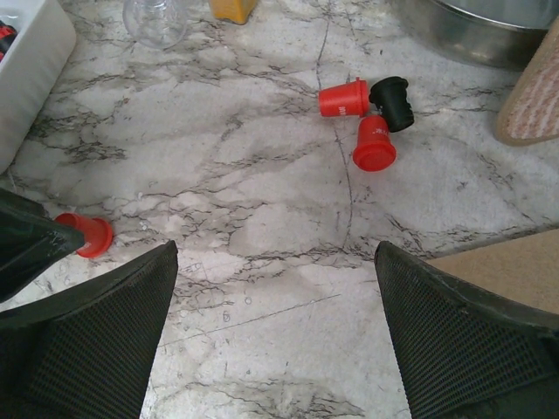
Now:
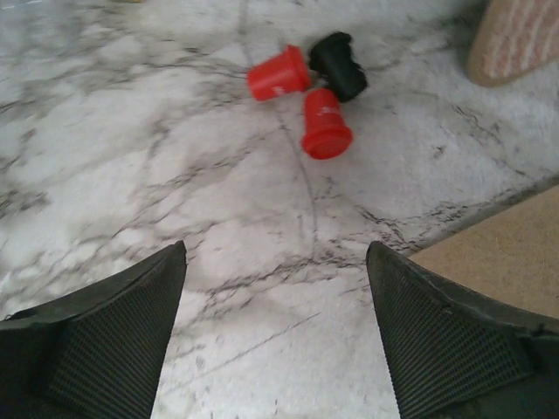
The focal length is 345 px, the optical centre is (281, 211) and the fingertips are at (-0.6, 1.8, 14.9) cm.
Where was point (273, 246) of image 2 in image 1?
[311, 232]
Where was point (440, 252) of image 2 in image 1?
[451, 262]
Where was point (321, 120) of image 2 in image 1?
[374, 137]
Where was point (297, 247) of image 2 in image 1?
[331, 236]
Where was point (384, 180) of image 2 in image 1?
[413, 198]
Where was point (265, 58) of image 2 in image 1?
[335, 85]
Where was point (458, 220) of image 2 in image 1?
[470, 242]
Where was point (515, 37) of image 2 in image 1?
[535, 110]
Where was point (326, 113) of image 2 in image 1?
[378, 133]
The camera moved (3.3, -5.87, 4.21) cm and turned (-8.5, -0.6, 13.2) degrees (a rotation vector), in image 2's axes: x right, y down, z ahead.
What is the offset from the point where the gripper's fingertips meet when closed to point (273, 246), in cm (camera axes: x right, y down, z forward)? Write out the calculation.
Match in image 1: (311, 232)
Lens distortion: small
Corrected for the turn = (311, 232) rotated by (8.5, 0.6, -13.2) degrees = (313, 173)
Parallax in y = 173 - 246 = -73 px
Pixels from centre = 173 - 211 = -38 px
Depth = (focal length * move down - pixels from centre * move ahead) / parallax = (345 * (-5.87) - (-38) * 4.21) / (-73) = (-2025.15 - (-159.98)) / (-73) = -1865.17 / (-73) = 25.6 cm
Right of the camera = (x - centre x) * depth / focal length = (273 - 281) * 25.6 / 345 = -0.6 cm
Down from the camera = (y - centre y) * depth / focal length = (246 - 211) * 25.6 / 345 = 2.6 cm
From the fingertips = (right, down, depth) - fingertips = (-0.6, 2.6, 25.6) - (-0.6, 1.8, 14.9) = (0.0, 0.8, 10.7) cm
Would the fingertips close on that exact spot? no
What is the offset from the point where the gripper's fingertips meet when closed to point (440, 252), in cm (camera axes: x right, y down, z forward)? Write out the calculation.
Match in image 1: (451, 262)
Lens distortion: small
Corrected for the turn = (451, 262) rotated by (8.5, 0.6, -13.2) degrees = (456, 170)
Parallax in y = 170 - 252 = -82 px
Pixels from centre = 170 - 211 = -41 px
Depth = (focal length * move down - pixels from centre * move ahead) / parallax = (345 * (-5.87) - (-41) * 4.21) / (-82) = (-2025.15 - (-172.61)) / (-82) = -1852.54 / (-82) = 22.6 cm
Right of the camera = (x - centre x) * depth / focal length = (440 - 281) * 22.6 / 345 = 10.4 cm
Down from the camera = (y - centre y) * depth / focal length = (252 - 211) * 22.6 / 345 = 2.7 cm
From the fingertips = (right, down, depth) - fingertips = (10.4, 2.7, 22.6) - (-0.6, 1.8, 14.9) = (11.0, 0.9, 7.7) cm
Would the fingertips close on that exact spot? no
